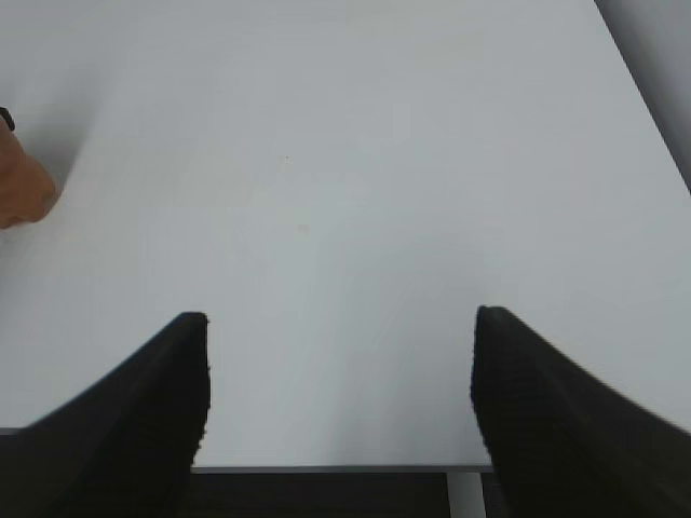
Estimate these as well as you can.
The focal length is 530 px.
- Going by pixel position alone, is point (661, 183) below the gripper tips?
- No.
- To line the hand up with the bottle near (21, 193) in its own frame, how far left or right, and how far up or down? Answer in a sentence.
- The gripper should go 0.234 m to the left and 0.060 m down.
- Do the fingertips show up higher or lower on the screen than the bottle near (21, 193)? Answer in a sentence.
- In the image, the fingertips appear lower than the bottle near (21, 193).
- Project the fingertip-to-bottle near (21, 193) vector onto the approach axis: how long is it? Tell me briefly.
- 0.284 m from the fingertips.
